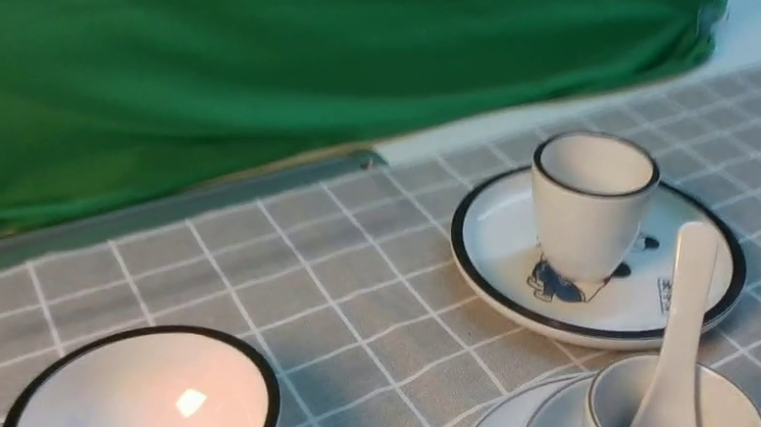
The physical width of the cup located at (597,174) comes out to 0.068 metres.
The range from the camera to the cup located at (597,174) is 0.561 metres.
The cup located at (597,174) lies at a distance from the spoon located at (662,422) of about 0.213 metres.
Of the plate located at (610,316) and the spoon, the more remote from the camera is the plate.
